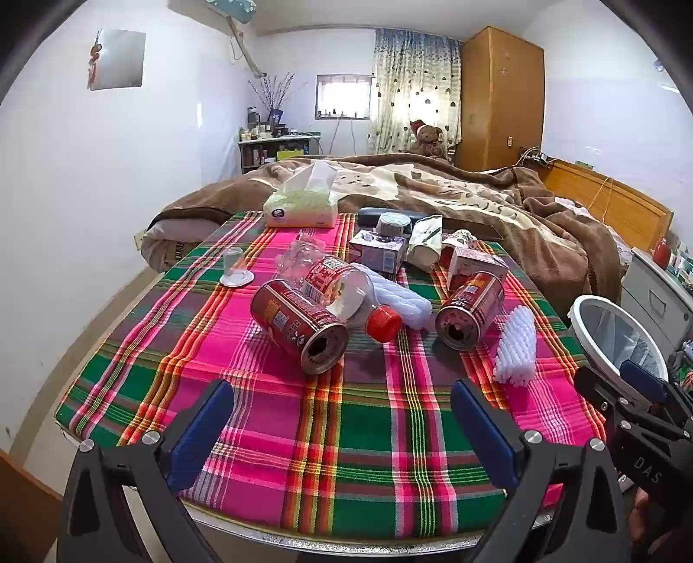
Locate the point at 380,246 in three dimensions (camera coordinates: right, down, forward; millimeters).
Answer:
(48, -75, 341)

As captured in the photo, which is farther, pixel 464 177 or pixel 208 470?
pixel 464 177

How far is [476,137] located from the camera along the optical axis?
5.802 feet

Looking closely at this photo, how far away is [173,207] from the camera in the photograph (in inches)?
25.91

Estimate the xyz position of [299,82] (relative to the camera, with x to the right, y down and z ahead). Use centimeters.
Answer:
(-45.1, -227.4, 201.2)

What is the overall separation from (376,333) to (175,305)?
0.242 meters

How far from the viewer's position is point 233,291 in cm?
31.2

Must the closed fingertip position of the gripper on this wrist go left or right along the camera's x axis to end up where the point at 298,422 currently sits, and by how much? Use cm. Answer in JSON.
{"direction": "left", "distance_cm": 3.2}

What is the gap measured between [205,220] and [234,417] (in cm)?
64.1

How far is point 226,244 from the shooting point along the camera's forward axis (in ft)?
1.410

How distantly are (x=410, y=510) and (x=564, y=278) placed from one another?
88.2 centimetres

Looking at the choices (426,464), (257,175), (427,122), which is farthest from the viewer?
(427,122)

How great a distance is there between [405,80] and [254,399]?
292.5 centimetres

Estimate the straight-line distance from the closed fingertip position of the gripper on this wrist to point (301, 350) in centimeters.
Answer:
6.8

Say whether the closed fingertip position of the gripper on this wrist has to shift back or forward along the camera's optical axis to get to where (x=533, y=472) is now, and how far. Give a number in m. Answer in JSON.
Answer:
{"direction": "back", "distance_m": 0.084}

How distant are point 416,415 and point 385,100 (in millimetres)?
2811

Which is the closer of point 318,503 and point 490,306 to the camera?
point 318,503

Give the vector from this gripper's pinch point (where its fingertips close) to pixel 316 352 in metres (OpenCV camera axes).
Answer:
(-0.021, 0.003, 0.074)

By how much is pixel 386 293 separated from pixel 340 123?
2.741 m

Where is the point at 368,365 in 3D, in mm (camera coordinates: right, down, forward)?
(22, 53, 227)

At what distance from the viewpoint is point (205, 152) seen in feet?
5.268

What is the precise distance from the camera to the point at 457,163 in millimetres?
2260

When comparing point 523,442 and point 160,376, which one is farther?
point 160,376

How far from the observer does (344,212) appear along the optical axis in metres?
0.688

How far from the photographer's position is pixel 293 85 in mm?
2029

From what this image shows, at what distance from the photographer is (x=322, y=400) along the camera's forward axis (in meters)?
0.195

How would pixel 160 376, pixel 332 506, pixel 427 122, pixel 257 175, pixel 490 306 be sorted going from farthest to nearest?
pixel 427 122
pixel 257 175
pixel 490 306
pixel 160 376
pixel 332 506
